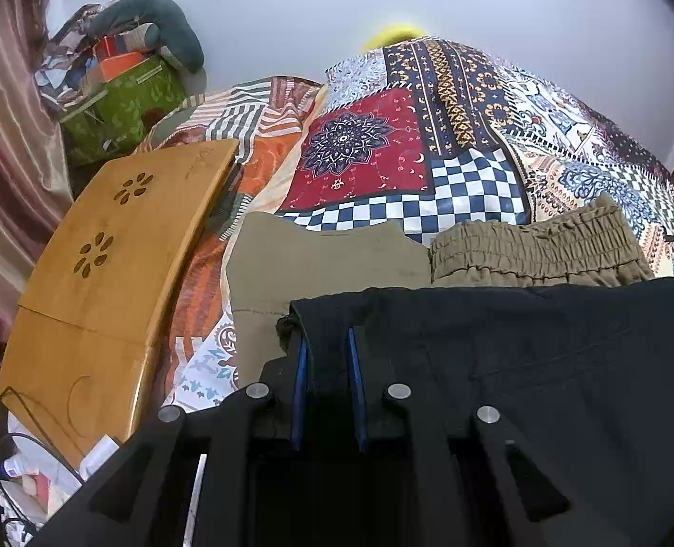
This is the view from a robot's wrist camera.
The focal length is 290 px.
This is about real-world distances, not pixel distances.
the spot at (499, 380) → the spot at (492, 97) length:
37.3 centimeters
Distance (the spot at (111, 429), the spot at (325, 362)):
24.4 centimeters
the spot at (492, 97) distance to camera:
30.6 centimeters
